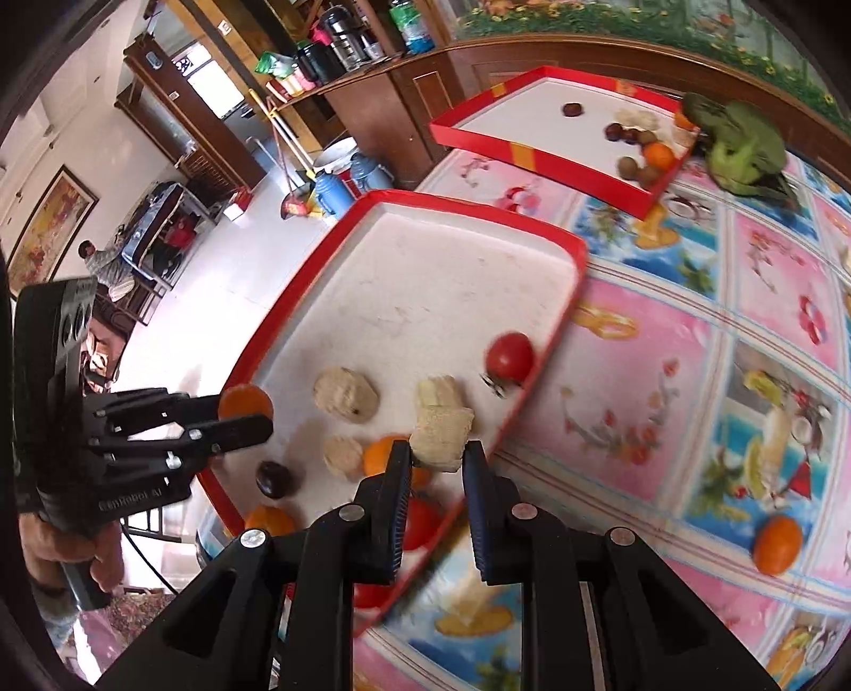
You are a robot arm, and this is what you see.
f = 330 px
From the gripper camera's point of view, where exactly is the beige chunk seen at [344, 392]? Please answer with x, y, z in cm using the axes x forward, y left, z up. -> (19.5, 5.5, -1.6)
